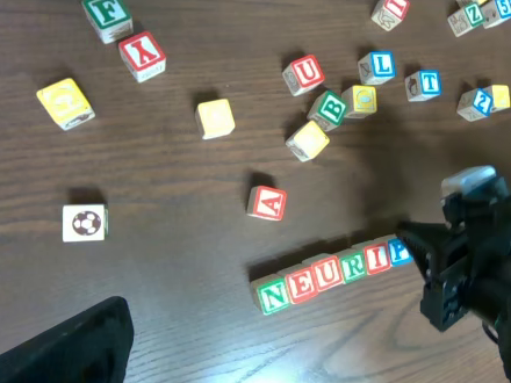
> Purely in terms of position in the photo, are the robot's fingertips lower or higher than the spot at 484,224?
The robot's fingertips are lower in the photo.
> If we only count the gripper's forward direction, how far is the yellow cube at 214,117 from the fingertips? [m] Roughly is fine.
Approx. 0.28 m.
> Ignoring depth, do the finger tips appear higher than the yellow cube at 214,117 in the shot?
No.
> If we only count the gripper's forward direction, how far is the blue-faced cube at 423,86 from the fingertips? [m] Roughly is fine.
Approx. 0.40 m.
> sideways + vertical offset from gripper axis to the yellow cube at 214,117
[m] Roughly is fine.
Move 0.09 m to the left and 0.03 m down.
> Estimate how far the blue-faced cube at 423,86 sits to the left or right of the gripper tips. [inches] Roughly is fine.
It's 5 in to the right.
